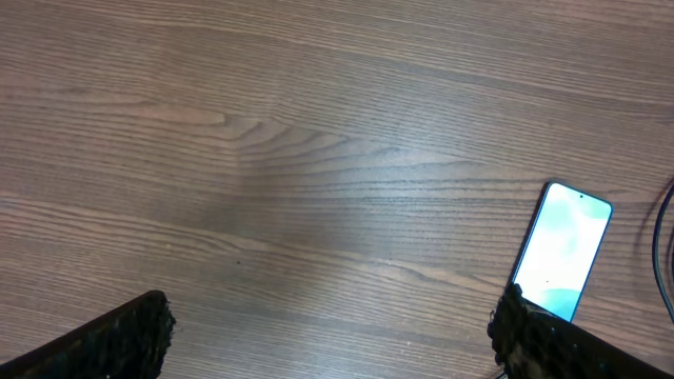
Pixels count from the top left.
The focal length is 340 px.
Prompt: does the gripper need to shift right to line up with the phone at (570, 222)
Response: Yep

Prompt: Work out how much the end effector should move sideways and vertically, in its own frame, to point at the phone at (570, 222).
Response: 24.8cm right and 11.8cm down

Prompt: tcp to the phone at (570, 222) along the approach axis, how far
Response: 24.0cm

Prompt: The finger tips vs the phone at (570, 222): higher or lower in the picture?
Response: Lower

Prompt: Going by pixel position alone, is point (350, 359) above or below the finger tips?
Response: Below

